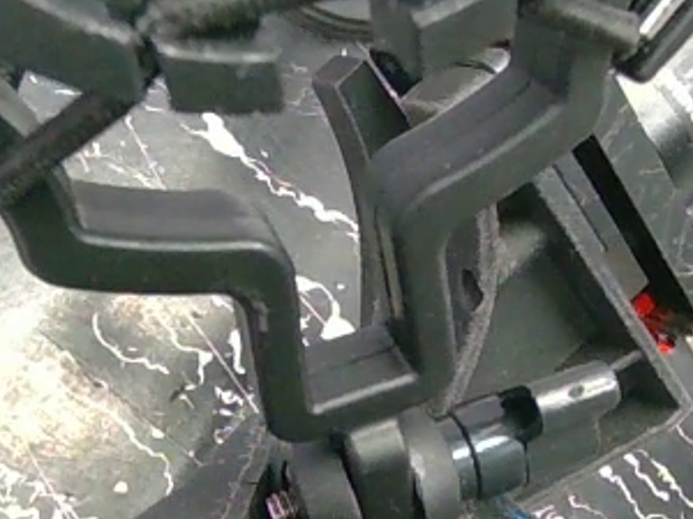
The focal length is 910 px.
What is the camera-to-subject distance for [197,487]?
0.356 ft

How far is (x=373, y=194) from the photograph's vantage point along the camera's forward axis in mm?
96

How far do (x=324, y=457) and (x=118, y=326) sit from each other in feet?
0.969

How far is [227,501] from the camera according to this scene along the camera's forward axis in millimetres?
104

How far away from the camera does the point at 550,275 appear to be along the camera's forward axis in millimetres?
187

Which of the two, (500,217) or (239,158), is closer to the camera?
(500,217)

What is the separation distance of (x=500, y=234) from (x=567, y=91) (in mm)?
93

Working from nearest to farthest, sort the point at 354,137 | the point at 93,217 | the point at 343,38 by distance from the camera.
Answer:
the point at 93,217 → the point at 354,137 → the point at 343,38

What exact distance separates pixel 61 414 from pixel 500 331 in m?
0.244

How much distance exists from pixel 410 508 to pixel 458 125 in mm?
49

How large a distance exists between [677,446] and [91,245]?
456mm

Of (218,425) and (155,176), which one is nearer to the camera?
(218,425)

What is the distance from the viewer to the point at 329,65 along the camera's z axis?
0.744ft

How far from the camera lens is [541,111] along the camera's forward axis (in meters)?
0.089

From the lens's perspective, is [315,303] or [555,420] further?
[315,303]

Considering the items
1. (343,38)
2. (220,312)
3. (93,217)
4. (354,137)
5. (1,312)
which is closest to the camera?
(93,217)

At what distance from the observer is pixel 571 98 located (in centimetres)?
8.8

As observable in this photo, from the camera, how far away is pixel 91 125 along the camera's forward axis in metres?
0.069

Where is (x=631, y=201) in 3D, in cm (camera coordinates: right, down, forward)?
(5.9, -1.2, 18.7)

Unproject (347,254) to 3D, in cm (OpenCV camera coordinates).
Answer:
(0.1, -0.2, 44.0)

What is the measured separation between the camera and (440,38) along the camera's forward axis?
0.069 metres

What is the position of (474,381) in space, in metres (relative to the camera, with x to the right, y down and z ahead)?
(0.027, 0.026, 0.188)

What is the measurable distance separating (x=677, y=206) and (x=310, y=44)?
0.304 metres
